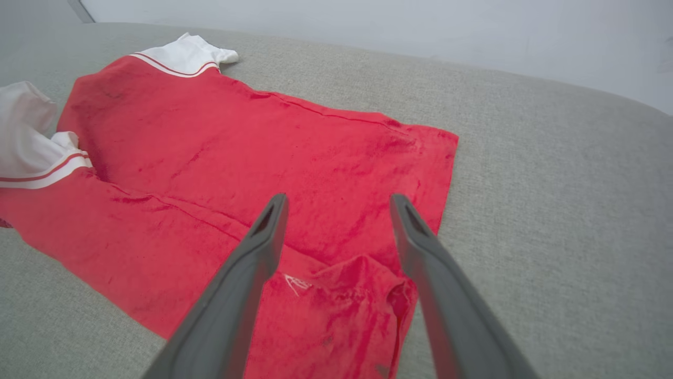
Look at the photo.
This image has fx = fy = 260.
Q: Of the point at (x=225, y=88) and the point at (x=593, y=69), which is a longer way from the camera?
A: The point at (x=593, y=69).
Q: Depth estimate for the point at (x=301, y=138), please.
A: Approximately 24.6 centimetres.
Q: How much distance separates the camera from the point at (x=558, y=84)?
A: Approximately 30.4 centimetres.
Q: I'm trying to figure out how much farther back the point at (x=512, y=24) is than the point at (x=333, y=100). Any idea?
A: Approximately 12.9 centimetres.
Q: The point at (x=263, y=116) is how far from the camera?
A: Approximately 26.7 centimetres.
